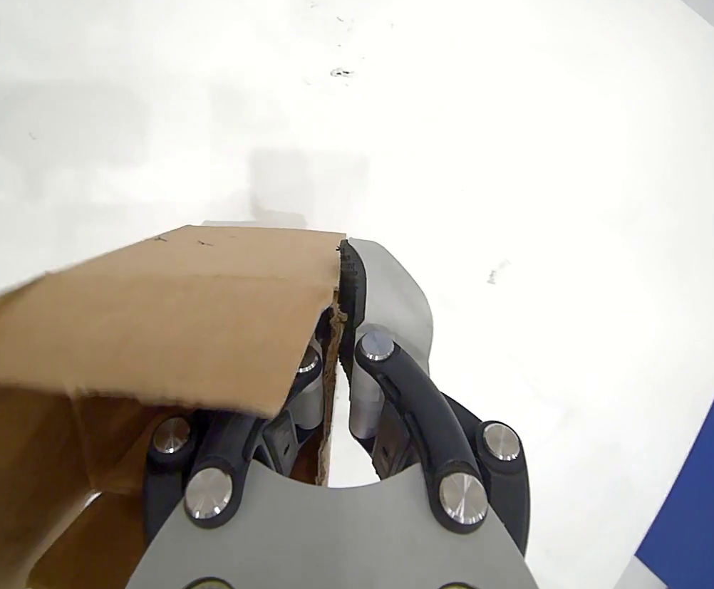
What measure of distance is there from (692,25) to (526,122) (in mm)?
170

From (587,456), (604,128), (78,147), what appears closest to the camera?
(78,147)

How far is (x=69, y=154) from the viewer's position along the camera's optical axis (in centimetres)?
16.0

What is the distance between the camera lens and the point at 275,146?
180 mm

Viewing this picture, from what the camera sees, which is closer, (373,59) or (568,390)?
(373,59)

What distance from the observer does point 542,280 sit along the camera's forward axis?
0.24 m

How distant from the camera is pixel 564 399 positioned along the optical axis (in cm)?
27.4

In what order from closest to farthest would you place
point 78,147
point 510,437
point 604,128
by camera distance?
1. point 510,437
2. point 78,147
3. point 604,128

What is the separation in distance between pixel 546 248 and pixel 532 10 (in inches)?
6.03

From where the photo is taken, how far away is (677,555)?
1.108 feet

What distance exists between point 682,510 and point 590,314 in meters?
0.28

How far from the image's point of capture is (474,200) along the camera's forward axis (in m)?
0.21

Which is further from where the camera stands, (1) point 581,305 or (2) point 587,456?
(2) point 587,456

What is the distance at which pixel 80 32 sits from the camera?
145 mm

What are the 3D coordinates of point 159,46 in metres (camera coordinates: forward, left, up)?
(0.155, 0.101, 0.125)

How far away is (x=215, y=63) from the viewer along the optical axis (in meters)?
0.16

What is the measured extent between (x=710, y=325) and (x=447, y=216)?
0.29m

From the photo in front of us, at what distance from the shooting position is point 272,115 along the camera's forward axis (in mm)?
175

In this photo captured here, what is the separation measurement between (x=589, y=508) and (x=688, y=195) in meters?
0.29

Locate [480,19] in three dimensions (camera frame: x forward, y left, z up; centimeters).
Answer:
(18.2, -7.4, 16.4)

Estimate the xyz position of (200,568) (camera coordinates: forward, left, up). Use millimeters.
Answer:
(53, 23, -41)

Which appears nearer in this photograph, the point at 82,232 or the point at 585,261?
the point at 82,232
